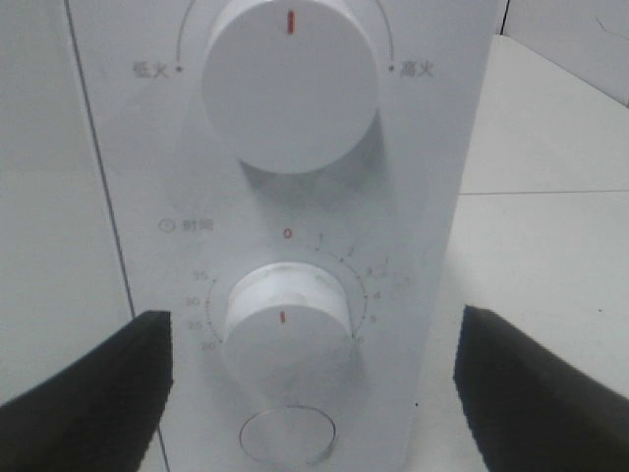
If pixel rows were numbered from the bottom of the photo upward, which of the power dial @ (x=290, y=83) or the round button @ (x=288, y=439) would sit on a higher-numbered row?

the power dial

Under the convention that brightness falls off with distance from the lens in a depth image, which object shows up more brightly, the power dial @ (x=290, y=83) or the round button @ (x=288, y=439)?

the power dial

Does the round button @ (x=288, y=439) fail to be farther from the camera than the power dial @ (x=290, y=83)?

no

